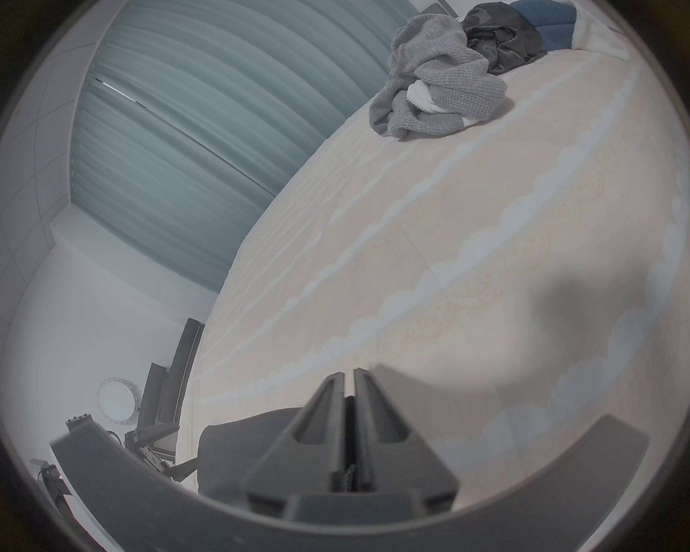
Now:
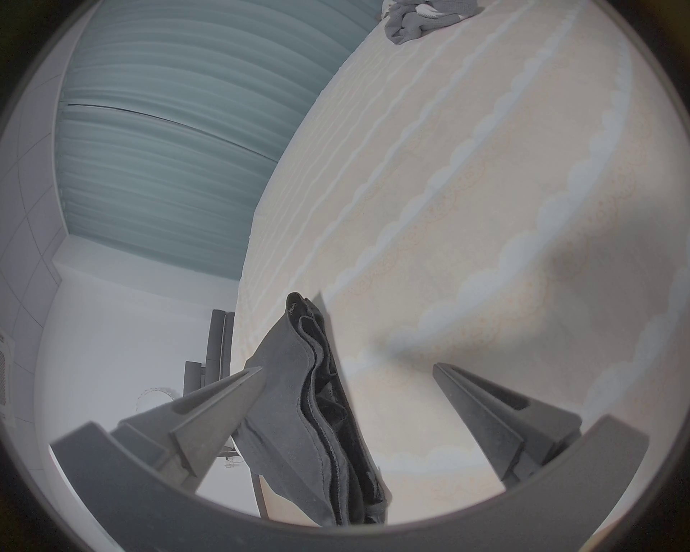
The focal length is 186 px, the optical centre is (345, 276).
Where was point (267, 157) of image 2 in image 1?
[266, 189]
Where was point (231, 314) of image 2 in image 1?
[203, 328]
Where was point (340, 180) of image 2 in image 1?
[252, 345]
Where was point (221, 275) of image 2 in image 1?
[206, 286]
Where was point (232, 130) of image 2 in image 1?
[237, 155]
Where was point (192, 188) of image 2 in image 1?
[190, 200]
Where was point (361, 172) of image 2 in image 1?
[258, 366]
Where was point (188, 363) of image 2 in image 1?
[153, 366]
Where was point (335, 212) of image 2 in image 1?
[240, 382]
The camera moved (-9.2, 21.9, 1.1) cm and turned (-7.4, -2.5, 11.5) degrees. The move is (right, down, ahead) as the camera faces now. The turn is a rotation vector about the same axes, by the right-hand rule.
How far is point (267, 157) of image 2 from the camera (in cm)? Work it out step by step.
Same point in image 1: (266, 189)
Lens distortion: too large to triangulate
Depth ≈ 125.3 cm
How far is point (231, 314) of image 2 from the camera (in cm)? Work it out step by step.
Same point in image 1: (203, 328)
Lens distortion: too large to triangulate
Depth ≈ 201.7 cm
